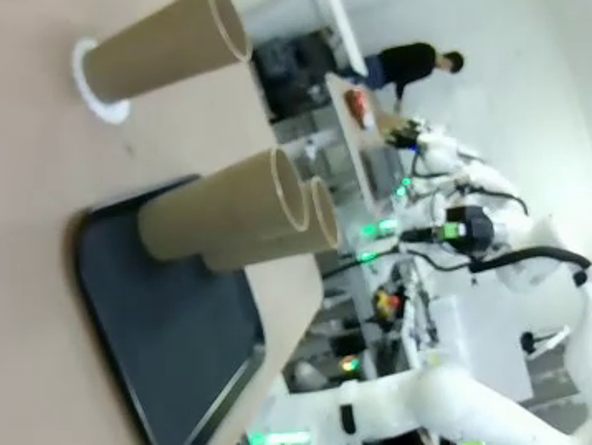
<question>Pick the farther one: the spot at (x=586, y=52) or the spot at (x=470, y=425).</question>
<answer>spot at (x=586, y=52)</answer>
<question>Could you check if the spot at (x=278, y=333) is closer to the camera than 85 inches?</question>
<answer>yes</answer>
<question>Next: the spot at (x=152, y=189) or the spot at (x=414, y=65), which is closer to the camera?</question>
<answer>spot at (x=152, y=189)</answer>
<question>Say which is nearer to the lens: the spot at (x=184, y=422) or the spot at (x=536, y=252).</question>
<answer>spot at (x=184, y=422)</answer>
